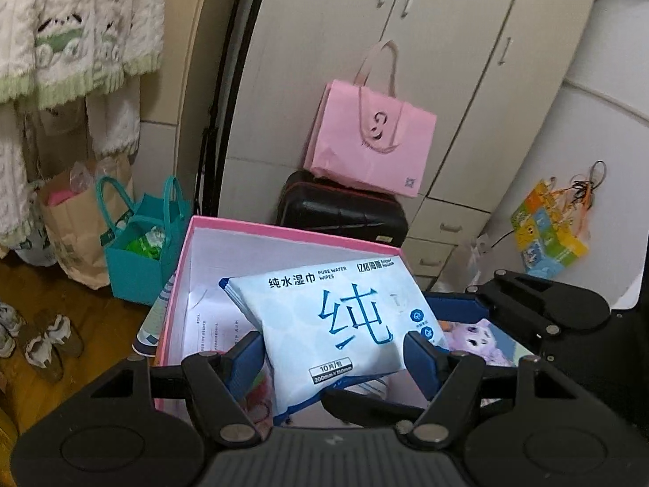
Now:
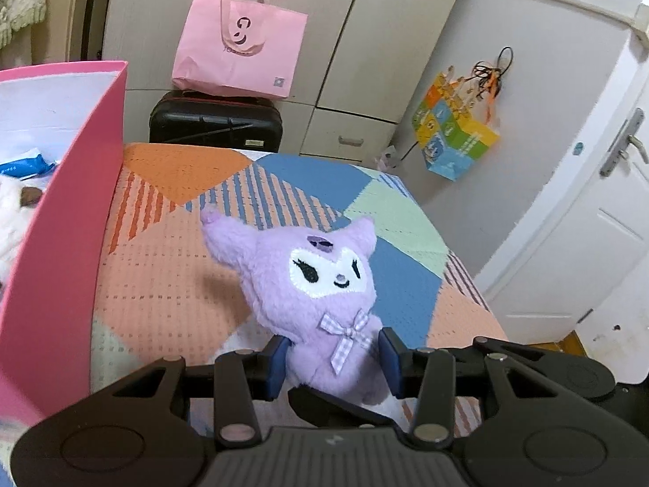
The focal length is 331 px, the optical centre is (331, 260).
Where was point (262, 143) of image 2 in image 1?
[390, 239]
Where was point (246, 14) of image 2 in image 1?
[383, 109]
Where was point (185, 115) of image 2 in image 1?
[322, 206]
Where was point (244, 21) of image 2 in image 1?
[381, 116]
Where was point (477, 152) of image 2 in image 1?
[568, 261]
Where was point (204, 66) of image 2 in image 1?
[343, 159]
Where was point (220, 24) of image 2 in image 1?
[359, 116]
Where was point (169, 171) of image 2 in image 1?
hidden
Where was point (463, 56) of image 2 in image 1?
[558, 160]
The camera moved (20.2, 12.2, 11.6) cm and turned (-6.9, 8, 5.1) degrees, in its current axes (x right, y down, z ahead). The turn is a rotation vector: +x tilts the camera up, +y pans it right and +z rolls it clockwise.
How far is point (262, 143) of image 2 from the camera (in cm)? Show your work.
Match in image 1: (390, 239)
Lens distortion: too large to triangulate
Depth by eye ≈ 79.8 cm
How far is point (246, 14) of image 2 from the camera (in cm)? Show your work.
Match in image 1: (383, 109)
Lens distortion: too large to triangulate
Depth by eye ≈ 64.9 cm
